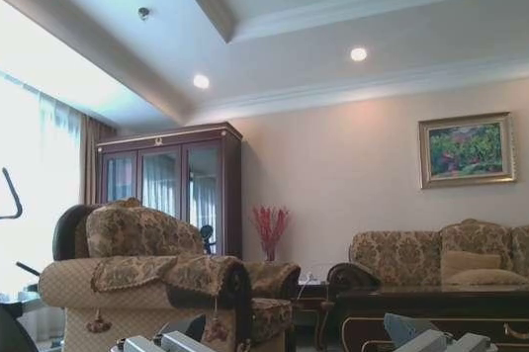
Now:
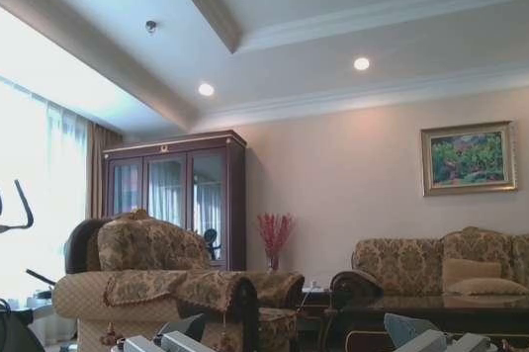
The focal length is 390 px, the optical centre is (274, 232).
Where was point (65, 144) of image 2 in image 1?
[58, 137]
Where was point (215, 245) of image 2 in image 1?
[211, 241]
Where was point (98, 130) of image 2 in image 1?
[92, 123]
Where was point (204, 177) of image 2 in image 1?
[199, 170]
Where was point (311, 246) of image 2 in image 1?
[308, 240]
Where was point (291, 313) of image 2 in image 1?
[286, 303]
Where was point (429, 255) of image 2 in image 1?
[428, 247]
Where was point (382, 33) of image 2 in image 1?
[379, 21]
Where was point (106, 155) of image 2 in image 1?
[99, 149]
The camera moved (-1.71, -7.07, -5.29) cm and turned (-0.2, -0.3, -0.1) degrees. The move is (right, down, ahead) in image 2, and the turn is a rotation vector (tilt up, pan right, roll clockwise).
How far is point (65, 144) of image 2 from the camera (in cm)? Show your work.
In image 1: (58, 137)
Lens distortion: small
With the camera's turn undone = (58, 137) rotated by (0.2, 0.3, 0.1) degrees = (61, 135)
Disparity in y = 135 - 144 = -9 px, too small to triangulate
Estimated depth ≈ 377.4 cm
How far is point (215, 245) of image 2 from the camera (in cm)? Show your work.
In image 1: (211, 241)
Lens distortion: small
With the camera's turn undone = (211, 241) rotated by (0.2, 0.3, 0.1) degrees = (213, 240)
Disparity in y = 240 - 245 = -5 px, too small to triangulate
Estimated depth ≈ 359.5 cm
